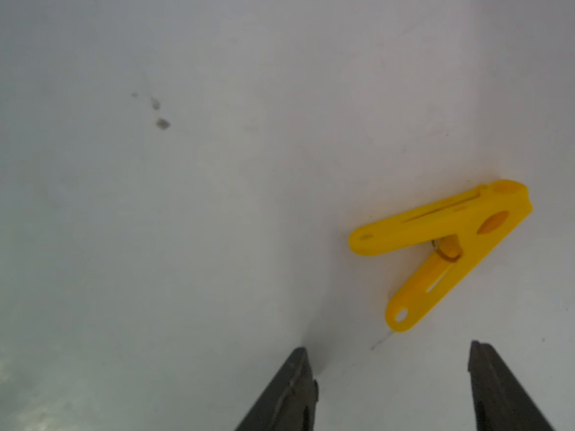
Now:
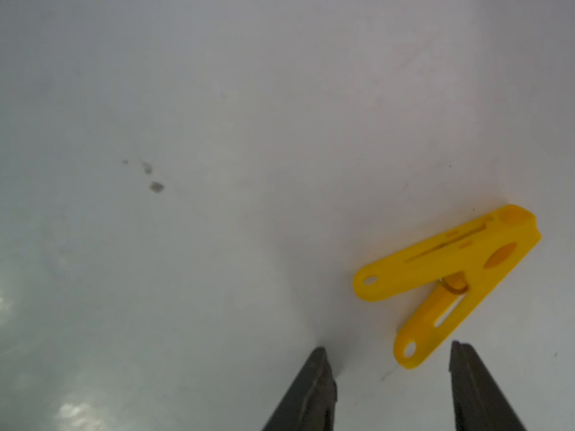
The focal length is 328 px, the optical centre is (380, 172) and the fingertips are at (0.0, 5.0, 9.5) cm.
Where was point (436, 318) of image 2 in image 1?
[428, 285]
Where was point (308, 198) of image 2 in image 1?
[308, 153]
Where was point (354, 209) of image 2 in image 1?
[353, 169]
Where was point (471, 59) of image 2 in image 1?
[470, 34]
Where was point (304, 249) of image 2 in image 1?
[302, 205]
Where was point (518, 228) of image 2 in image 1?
[511, 196]
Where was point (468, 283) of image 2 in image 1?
[461, 249]
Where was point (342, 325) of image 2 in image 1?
[334, 292]
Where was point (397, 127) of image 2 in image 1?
[397, 91]
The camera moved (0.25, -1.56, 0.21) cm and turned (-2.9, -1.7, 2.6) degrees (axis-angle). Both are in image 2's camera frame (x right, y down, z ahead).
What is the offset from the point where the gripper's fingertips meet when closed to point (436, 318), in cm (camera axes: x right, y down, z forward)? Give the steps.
Same point in image 1: (428, 285)
Lens distortion: small
Corrected for the turn = (428, 285) rotated by (2.9, 1.7, -2.6) degrees = (442, 265)
Disparity in y = 265 - 318 = -53 px
Pixels from centre = 265 - 172 = 93 px
Depth = (focal length × move down - pixels from centre × move ahead) / disparity = (328 × (-1.56) - 93 × 0.21) / (-53) = (-511.68 - 19.53) / (-53) = -531.21 / (-53) = 10.0 cm
Right of the camera ≈ 1.7 cm
Down from the camera ≈ 4.2 cm
Offset = (right, down, depth) - fingertips = (1.7, 4.2, 10.0) - (0.0, 5.0, 9.5) = (1.7, -0.8, 0.5) cm
Would closing now pinch that exact spot? maybe
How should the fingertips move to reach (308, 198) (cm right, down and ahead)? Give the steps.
Same point in image 1: (308, 153)
Lens distortion: small
Corrected for the turn = (308, 153) rotated by (2.9, 1.7, -2.6) degrees = (317, 140)
Disparity in y = 140 - 198 = -58 px
Pixels from centre = 140 - 172 = -32 px
Depth = (focal length × move down - pixels from centre × move ahead) / disparity = (328 × (-1.56) - (-32) × 0.21) / (-58) = (-511.68 - (-6.72)) / (-58) = -504.96 / (-58) = 8.7 cm
Right of the camera = (x - centre x) × depth / focal length = (308 - 380) × 8.7 / 328 = -1.9 cm
Down from the camera = (y - centre y) × depth / focal length = (198 - 172) × 8.7 / 328 = 0.7 cm
Offset = (right, down, depth) - fingertips = (-1.9, 0.7, 8.7) - (0.0, 5.0, 9.5) = (-1.9, -4.3, -0.8) cm
Would closing now pinch that exact spot? no
